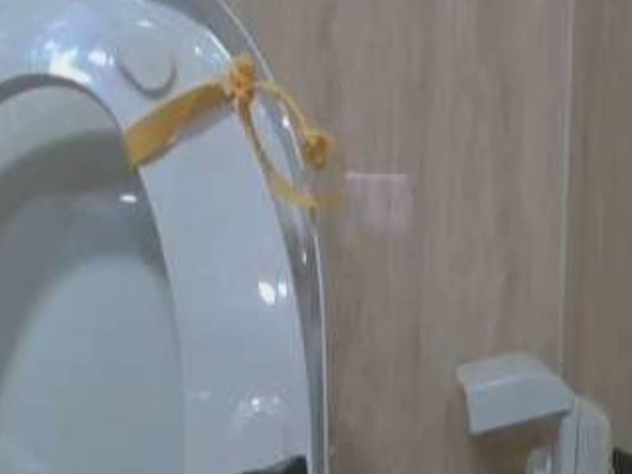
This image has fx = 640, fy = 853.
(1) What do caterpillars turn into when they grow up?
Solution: Butterflies or moths
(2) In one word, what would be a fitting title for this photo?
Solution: Bathroom
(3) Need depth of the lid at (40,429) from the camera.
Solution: Around 20.3 inches
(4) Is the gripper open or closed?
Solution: Can't tell; too little is visible
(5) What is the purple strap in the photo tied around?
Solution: The strap is yellow-orange, tied around the toilet seat
